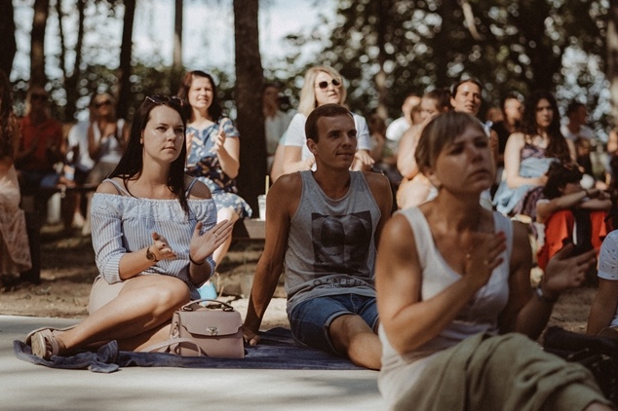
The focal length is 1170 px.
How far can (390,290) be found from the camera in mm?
4285

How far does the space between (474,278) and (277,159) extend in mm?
5611

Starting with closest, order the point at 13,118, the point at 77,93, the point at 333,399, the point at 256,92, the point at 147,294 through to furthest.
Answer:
1. the point at 333,399
2. the point at 147,294
3. the point at 13,118
4. the point at 256,92
5. the point at 77,93

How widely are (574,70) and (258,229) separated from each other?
3798 cm

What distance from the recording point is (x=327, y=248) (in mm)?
6839

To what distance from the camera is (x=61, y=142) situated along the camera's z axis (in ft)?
50.5

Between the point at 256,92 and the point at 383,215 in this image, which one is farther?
the point at 256,92

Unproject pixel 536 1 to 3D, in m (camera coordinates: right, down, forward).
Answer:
(8.23, -7.38, 42.38)

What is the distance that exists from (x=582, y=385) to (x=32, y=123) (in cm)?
1234

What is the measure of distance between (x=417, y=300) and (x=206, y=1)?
27.7 m

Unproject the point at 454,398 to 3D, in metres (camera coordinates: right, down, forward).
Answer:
(0.51, 0.67, 4.08)

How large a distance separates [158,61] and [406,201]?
2365cm

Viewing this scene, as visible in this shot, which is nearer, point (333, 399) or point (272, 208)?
point (333, 399)

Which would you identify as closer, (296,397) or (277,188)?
(296,397)

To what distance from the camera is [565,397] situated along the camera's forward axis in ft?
12.6

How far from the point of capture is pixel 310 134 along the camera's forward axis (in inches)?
274

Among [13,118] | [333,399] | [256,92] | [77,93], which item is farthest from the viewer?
[77,93]

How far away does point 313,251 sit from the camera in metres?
6.85

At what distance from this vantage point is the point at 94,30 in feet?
140

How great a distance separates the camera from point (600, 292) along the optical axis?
5944 millimetres

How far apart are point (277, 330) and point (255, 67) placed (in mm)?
6350

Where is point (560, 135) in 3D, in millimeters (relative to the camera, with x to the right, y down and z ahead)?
(2496, -693, 11669)

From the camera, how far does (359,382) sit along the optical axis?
588 cm
